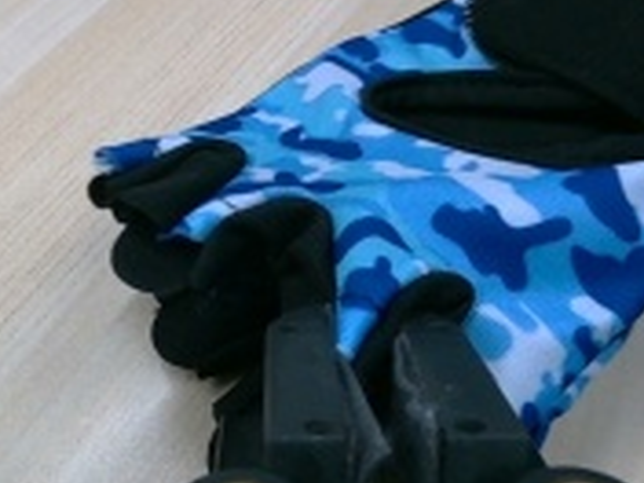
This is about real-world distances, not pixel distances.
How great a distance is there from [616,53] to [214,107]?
0.292 feet

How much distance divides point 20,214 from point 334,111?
0.070 meters

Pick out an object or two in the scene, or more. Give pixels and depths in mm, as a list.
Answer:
- glove [437,206]: 136 mm

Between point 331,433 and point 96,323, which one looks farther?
point 96,323

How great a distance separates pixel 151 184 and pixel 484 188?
5.5 centimetres

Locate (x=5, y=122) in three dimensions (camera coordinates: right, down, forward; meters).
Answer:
(-0.073, -0.027, 0.183)

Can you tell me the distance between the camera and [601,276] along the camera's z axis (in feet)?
0.375

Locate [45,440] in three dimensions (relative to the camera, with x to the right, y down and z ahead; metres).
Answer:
(-0.049, 0.036, 0.137)

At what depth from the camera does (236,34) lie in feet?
0.668

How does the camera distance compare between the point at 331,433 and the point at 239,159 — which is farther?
the point at 239,159

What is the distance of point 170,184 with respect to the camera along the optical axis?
0.402 ft

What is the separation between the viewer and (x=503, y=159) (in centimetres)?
13.8

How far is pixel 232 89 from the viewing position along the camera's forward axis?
0.192 m

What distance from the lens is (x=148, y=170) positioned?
132 mm

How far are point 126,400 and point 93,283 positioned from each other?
2.7cm

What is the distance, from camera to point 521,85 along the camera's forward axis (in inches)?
5.74

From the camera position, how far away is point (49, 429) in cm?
13.8

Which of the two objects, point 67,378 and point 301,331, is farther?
point 67,378
